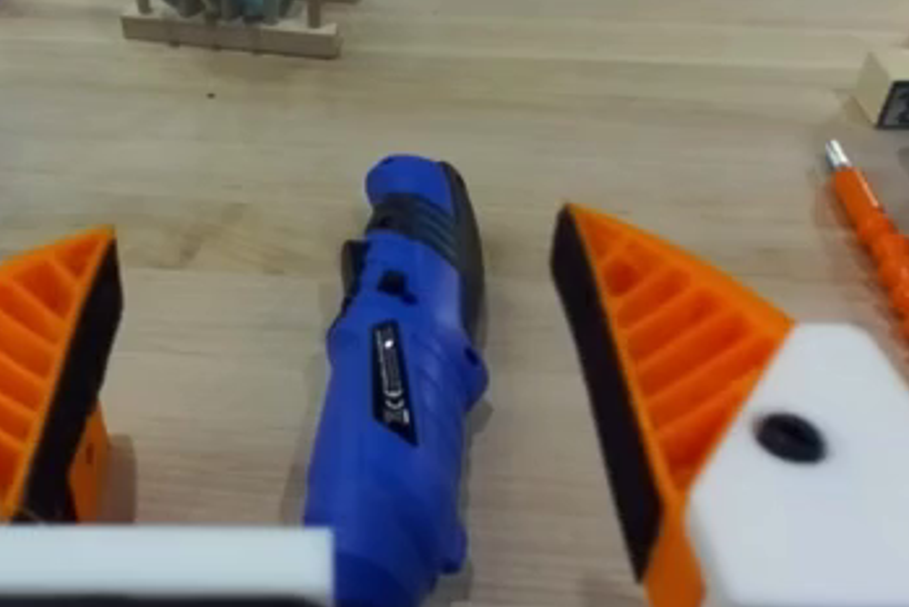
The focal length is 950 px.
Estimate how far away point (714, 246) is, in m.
0.418
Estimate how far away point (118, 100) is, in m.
0.509
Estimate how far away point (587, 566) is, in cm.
30.3
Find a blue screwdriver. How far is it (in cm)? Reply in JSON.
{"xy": [405, 366], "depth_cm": 31.2}
